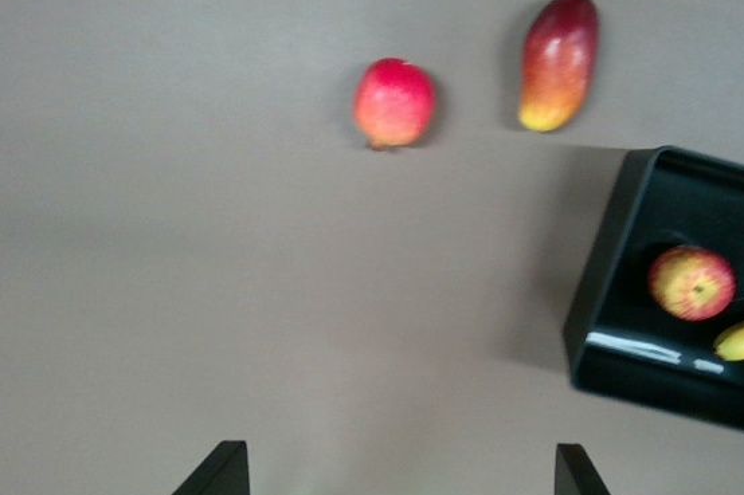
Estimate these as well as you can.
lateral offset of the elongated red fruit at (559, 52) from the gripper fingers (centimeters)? 12.0 centimeters right
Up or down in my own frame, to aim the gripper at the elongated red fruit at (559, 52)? Up
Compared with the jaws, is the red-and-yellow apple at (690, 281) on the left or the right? Right
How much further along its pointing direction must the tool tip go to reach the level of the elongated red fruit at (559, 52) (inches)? 12.4 inches
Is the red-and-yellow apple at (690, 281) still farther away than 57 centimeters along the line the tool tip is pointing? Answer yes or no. No
